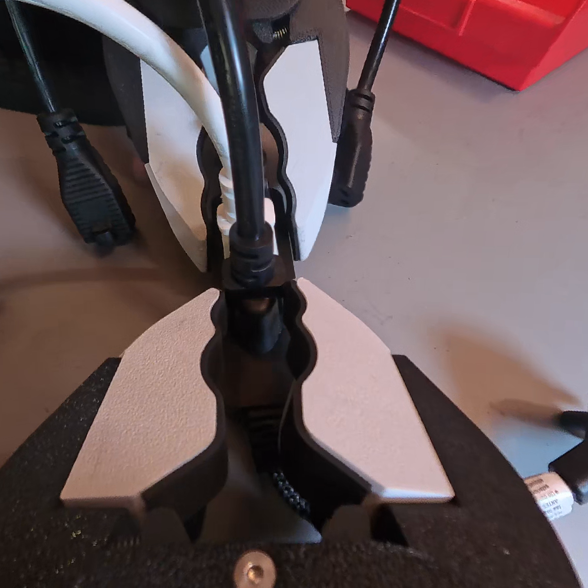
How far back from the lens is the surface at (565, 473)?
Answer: About 0.131 metres
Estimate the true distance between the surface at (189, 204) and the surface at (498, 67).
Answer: About 0.272 metres
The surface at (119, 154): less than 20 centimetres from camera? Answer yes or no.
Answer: No
